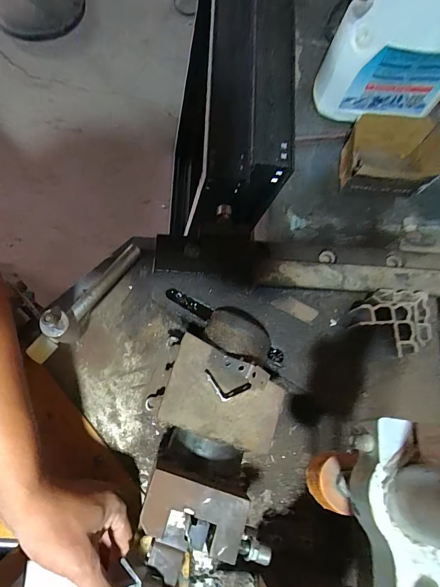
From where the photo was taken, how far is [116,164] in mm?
1592

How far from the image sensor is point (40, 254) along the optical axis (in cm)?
134.1

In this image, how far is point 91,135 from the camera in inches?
62.93

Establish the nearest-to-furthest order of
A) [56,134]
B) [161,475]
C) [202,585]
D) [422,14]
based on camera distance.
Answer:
[161,475]
[202,585]
[422,14]
[56,134]

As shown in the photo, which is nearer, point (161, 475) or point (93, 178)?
point (161, 475)

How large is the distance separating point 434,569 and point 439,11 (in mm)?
747

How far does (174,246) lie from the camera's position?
1.305ft

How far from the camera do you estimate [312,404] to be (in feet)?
1.304

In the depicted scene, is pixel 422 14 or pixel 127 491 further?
pixel 422 14

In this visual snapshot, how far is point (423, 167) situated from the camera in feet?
2.182

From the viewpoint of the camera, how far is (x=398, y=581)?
0.164 m

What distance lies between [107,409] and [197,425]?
0.136 metres

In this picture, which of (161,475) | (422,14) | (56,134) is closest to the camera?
(161,475)

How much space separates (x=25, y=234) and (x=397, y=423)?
1.443m

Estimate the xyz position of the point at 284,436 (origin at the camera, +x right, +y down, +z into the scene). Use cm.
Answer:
(7.3, 16.9, 39.6)

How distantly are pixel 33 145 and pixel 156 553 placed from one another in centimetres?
167.6

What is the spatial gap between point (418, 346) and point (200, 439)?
0.785 feet

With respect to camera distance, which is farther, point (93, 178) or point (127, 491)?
point (93, 178)

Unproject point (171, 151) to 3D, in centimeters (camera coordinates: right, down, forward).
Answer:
(-22.1, -59.1, 157.0)

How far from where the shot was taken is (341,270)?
40.5 centimetres

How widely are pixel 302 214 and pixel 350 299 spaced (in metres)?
0.281

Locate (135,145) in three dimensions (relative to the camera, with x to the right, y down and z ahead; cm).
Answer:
(-38.6, -63.7, 160.4)

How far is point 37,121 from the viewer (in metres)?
1.512
